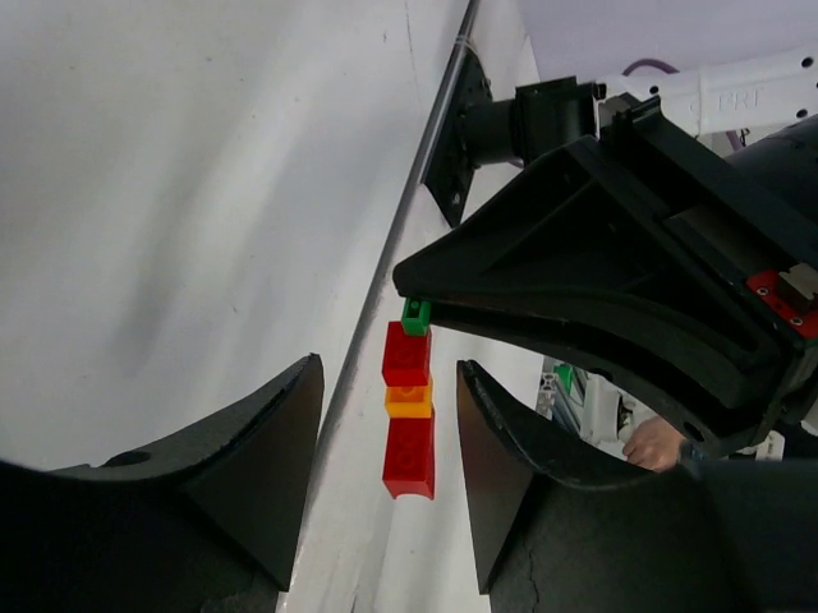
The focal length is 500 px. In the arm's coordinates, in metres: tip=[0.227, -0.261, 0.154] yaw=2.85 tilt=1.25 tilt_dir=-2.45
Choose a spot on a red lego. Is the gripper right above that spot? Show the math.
Red lego: pixel (407, 354)
Where the gripper would land: (115, 350)
Error right in the picture ≈ 0.030 m
Error up in the picture ≈ 0.003 m
Picture right, in the arm's axes = (cos(yaw), sin(yaw)) = (cos(2.85), sin(2.85)) = (-0.958, 0.287)
Picture up, in the arm's axes = (-sin(yaw), cos(yaw)) = (-0.287, -0.958)
Move = error right · picture right + error up · picture up = 0.030 · (-0.958, 0.287) + 0.003 · (-0.287, -0.958) = (-0.030, 0.006) m
Target = tip + move = (0.227, -0.261) + (-0.030, 0.006) = (0.197, -0.255) m
Length of the move = √((-0.030)² + 0.006²) = 0.031 m
Lined up (within 0.02 m)? 0.031 ≥ 0.02, so no
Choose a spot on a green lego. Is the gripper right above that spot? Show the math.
Green lego: pixel (416, 309)
Where the gripper would land: (115, 350)
Error right in the picture ≈ 0.037 m
Error up in the picture ≈ 0.019 m
Picture right, in the arm's axes = (cos(yaw), sin(yaw)) = (cos(2.85), sin(2.85)) = (-0.958, 0.287)
Picture up, in the arm's axes = (-sin(yaw), cos(yaw)) = (-0.287, -0.958)
Move = error right · picture right + error up · picture up = 0.037 · (-0.958, 0.287) + 0.019 · (-0.287, -0.958) = (-0.041, -0.008) m
Target = tip + move = (0.227, -0.261) + (-0.041, -0.008) = (0.186, -0.269) m
Length of the move = √((-0.041)² + (-0.008)²) = 0.042 m
Lined up (within 0.02 m)? 0.042 ≥ 0.02, so no
